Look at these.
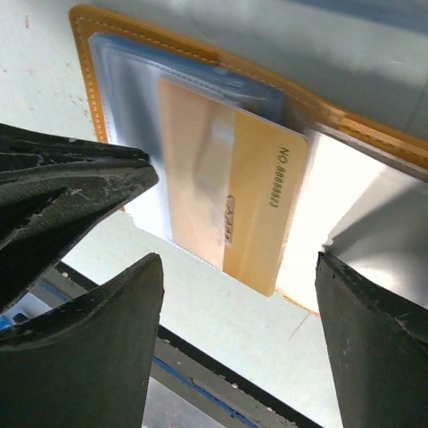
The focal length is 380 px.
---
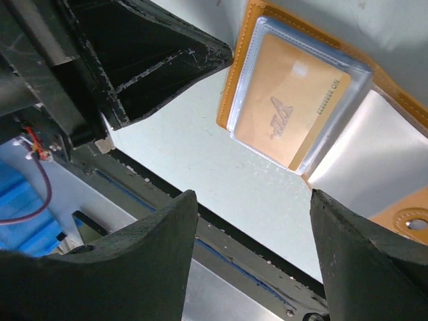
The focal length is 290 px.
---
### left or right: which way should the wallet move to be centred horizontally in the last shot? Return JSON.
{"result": "left"}

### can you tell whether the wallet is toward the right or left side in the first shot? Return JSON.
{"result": "right"}

